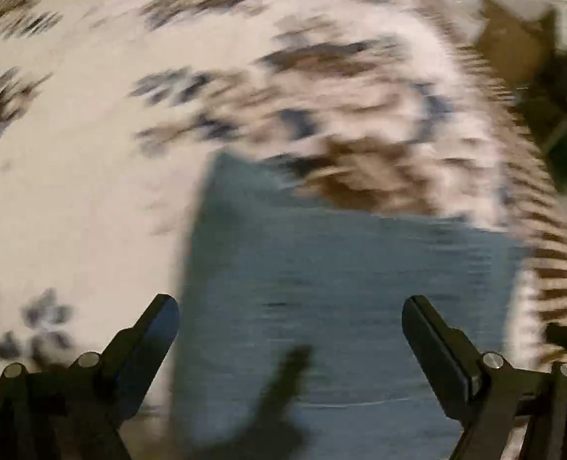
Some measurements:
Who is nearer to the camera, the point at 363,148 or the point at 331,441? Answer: The point at 331,441.
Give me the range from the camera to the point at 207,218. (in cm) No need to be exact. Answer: 25 centimetres.
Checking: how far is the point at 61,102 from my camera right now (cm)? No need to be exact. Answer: 25 centimetres.
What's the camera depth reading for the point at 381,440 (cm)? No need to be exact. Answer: 21 centimetres.
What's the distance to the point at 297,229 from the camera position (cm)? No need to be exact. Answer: 26 centimetres.
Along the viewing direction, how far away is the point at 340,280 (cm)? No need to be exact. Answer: 26 centimetres.
